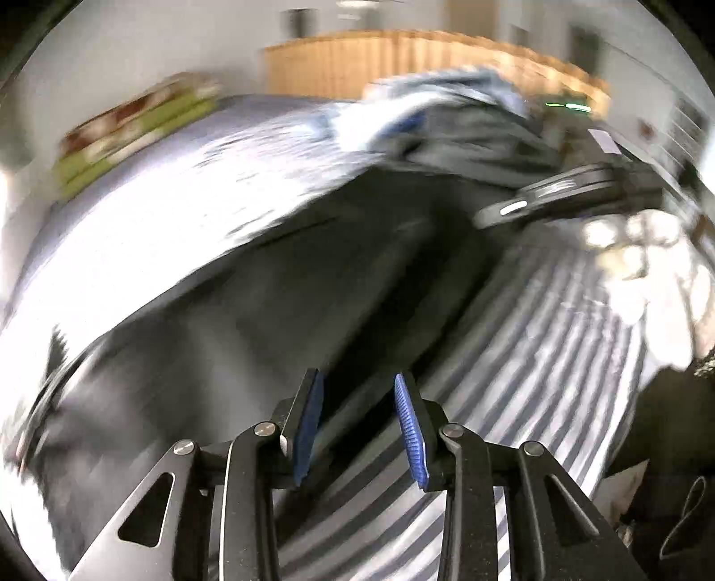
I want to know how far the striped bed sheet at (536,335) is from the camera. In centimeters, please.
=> 18.6cm
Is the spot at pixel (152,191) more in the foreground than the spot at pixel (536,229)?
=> no
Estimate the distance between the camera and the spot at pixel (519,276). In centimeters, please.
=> 22.1cm
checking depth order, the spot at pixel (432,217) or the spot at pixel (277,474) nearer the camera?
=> the spot at pixel (277,474)
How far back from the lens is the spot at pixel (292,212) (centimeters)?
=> 28.2cm
